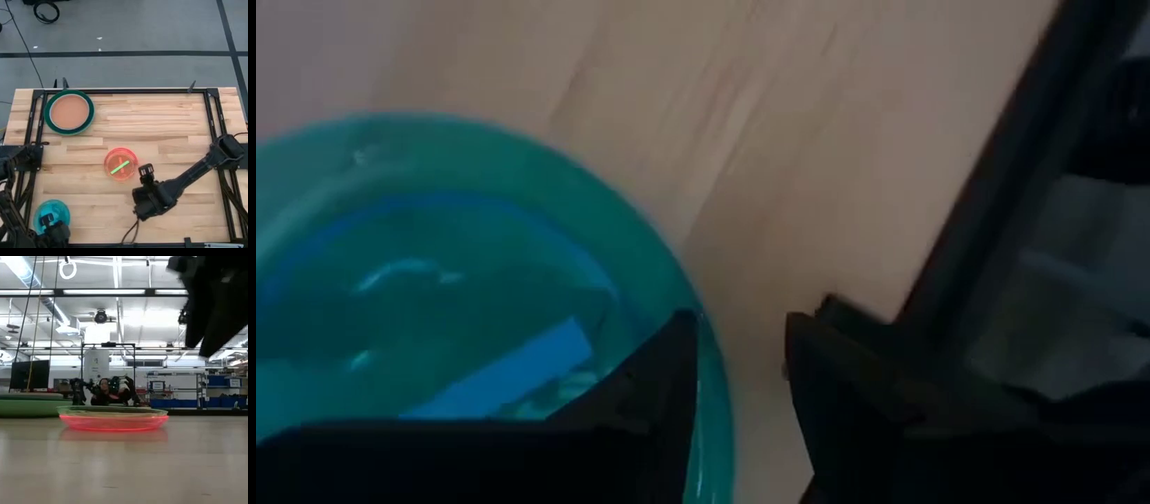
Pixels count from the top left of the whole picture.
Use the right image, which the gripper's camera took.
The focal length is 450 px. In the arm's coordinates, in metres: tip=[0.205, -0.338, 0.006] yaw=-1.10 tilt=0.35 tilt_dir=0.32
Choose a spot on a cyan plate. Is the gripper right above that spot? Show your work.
Cyan plate: pixel (423, 295)
Where the gripper would land: (739, 325)
Gap right in the image ≈ -0.083 m
Gap up in the image ≈ 0.010 m
Image right, in the arm's axes = (cos(yaw), sin(yaw)) = (cos(-1.10), sin(-1.10)) = (0.454, -0.891)
Image up, in the arm's axes = (-sin(yaw), cos(yaw)) = (0.891, 0.454)
Move = gap right · image right + gap up · image up = -0.083 · (0.454, -0.891) + 0.010 · (0.891, 0.454) = (-0.029, 0.078) m
Goal = tip + move = (0.205, -0.338) + (-0.029, 0.078) = (0.176, -0.260) m
Distance to move = √((-0.029)² + 0.078²) = 0.083 m
Lined up (within 0.02 m)? 0.083 ≥ 0.02, so no
